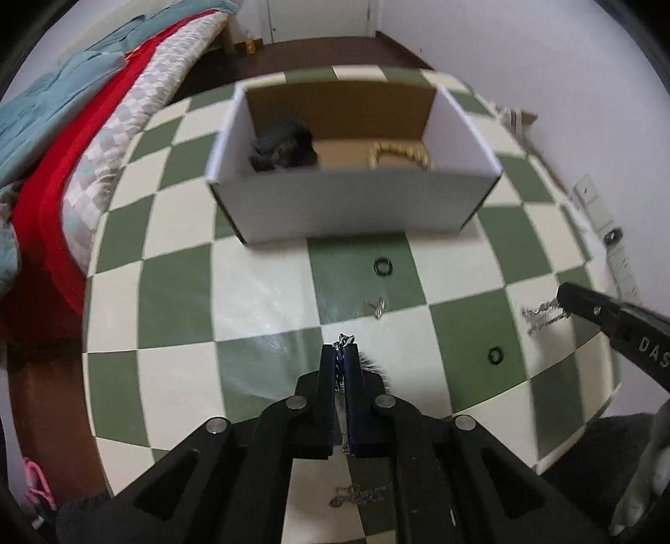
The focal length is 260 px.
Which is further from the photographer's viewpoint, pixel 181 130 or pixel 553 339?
pixel 181 130

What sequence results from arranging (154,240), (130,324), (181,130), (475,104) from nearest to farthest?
(130,324) → (154,240) → (181,130) → (475,104)

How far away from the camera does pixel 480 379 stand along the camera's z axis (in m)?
0.16

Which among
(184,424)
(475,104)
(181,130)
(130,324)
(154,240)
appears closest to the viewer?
(184,424)

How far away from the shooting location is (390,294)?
17.6 centimetres

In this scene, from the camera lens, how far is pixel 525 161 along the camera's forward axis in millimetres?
243

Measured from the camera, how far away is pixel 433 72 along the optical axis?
1.047 ft

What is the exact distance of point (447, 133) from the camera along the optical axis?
0.591ft

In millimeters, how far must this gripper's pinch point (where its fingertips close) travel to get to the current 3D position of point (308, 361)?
38

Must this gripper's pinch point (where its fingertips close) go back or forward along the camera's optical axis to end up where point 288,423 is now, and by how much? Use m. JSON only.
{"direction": "back", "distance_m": 0.067}

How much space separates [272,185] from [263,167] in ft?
0.17

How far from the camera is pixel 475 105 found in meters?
0.28

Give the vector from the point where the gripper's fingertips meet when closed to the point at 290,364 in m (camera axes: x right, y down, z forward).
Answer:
(-0.030, 0.017, 0.028)

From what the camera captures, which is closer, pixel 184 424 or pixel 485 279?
pixel 184 424

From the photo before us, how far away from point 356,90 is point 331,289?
6.97 inches

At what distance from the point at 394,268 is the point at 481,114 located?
30.8 centimetres

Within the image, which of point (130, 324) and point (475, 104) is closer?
point (130, 324)

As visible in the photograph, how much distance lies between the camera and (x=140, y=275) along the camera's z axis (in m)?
0.18

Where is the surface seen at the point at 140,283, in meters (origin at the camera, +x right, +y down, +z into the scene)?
(-0.170, -0.001, 0.174)

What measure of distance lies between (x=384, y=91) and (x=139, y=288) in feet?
0.91

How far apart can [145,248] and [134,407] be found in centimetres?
13.9

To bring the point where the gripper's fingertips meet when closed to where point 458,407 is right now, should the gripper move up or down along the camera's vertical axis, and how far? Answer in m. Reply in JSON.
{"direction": "down", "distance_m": 0.051}

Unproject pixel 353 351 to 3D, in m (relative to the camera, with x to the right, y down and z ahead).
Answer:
(0.007, 0.030, 0.110)

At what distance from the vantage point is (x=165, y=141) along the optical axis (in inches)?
9.43

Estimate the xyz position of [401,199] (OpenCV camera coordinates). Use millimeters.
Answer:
(43, -56, 161)

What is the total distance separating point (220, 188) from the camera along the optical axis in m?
0.13

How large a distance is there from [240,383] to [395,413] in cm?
12.2
